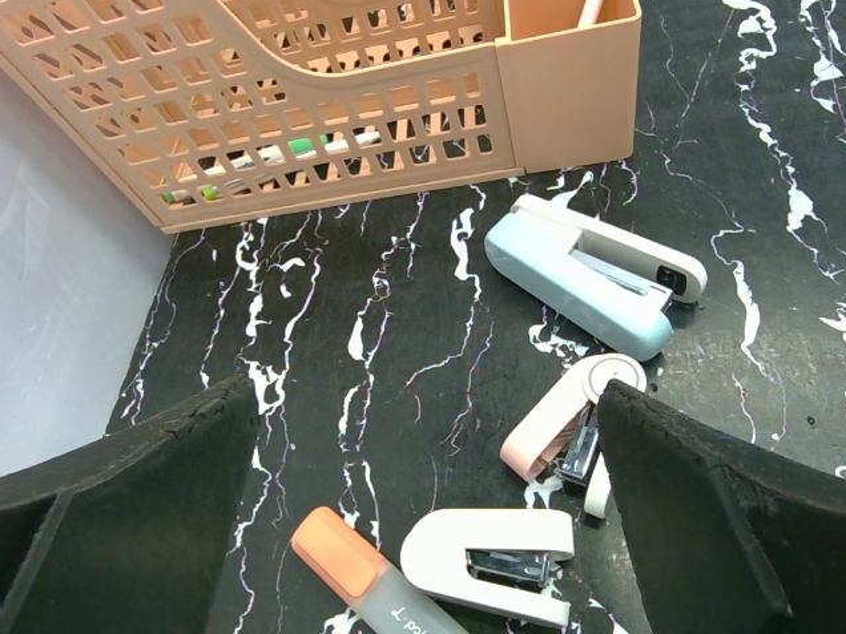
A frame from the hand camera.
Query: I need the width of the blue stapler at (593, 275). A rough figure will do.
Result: 5 centimeters
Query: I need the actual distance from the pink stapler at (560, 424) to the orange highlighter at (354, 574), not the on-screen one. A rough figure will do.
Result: 10 centimeters
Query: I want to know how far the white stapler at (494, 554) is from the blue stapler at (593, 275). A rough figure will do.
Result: 13 centimeters
